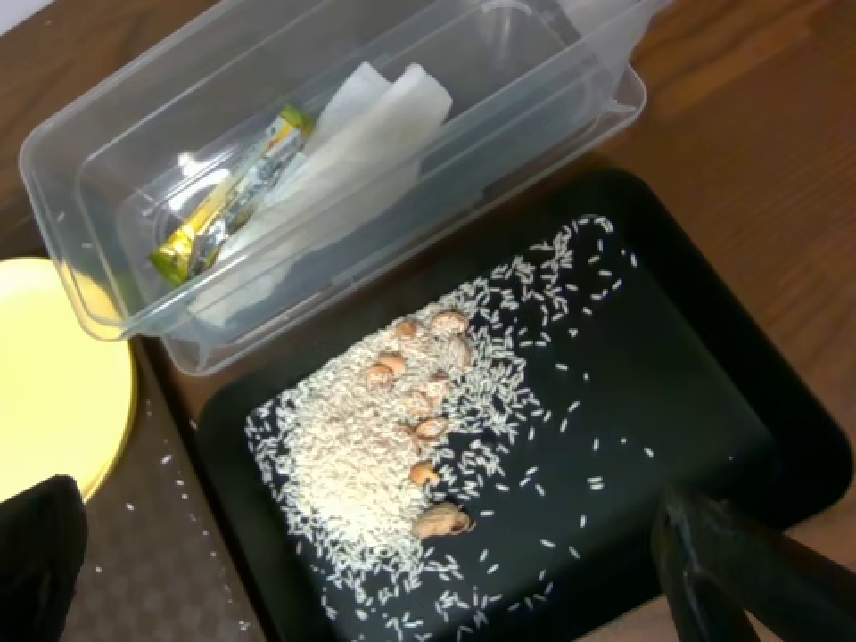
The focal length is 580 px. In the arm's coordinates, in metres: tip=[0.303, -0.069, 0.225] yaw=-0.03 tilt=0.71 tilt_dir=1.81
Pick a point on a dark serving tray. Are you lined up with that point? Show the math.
Dark serving tray: pixel (698, 393)
Spot straight below the gripper: (458, 487)
Gap right in the picture: about 0.125 m
Gap up in the picture: about 0.048 m
Picture right, in the arm's axes = (cos(yaw), sin(yaw)) = (cos(-0.03), sin(-0.03)) = (1.000, -0.030)
Picture up, in the arm's axes = (-sin(yaw), cos(yaw)) = (0.030, 1.000)
Move = gap right * picture right + gap up * picture up = 0.125 * (1.000, -0.030) + 0.048 * (0.030, 1.000) = (0.126, 0.044) m
Target = tip + move = (0.303, -0.069) + (0.126, 0.044) = (0.429, -0.025) m
Length of the move = sqrt(0.126^2 + 0.044^2) = 0.133 m
Lined up (within 0.02 m)? 0.133 >= 0.02, so no
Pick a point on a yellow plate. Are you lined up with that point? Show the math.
Yellow plate: pixel (8, 402)
Spot straight below the gripper: (458, 487)
Gap right in the picture: about -0.295 m
Gap up in the picture: about 0.051 m
Picture right, in the arm's axes = (cos(yaw), sin(yaw)) = (cos(-0.03), sin(-0.03)) = (1.000, -0.030)
Picture up, in the arm's axes = (-sin(yaw), cos(yaw)) = (0.030, 1.000)
Move = gap right * picture right + gap up * picture up = -0.295 * (1.000, -0.030) + 0.051 * (0.030, 1.000) = (-0.293, 0.060) m
Target = tip + move = (0.303, -0.069) + (-0.293, 0.060) = (0.010, -0.009) m
Length of the move = sqrt((-0.293)^2 + 0.060^2) = 0.299 m
Lined up (within 0.02 m)? 0.299 >= 0.02, so no
